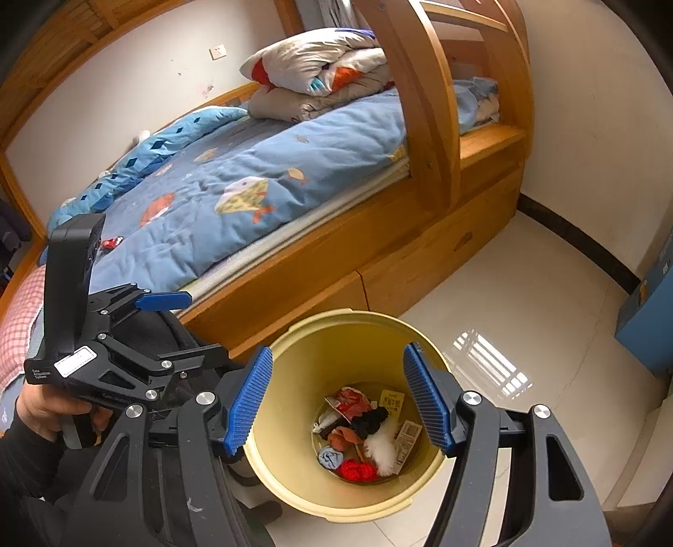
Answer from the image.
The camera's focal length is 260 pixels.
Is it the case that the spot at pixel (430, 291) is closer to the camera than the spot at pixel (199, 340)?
No.
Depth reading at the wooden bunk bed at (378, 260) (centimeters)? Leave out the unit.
47.9
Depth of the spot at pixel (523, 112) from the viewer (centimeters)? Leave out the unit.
40.2
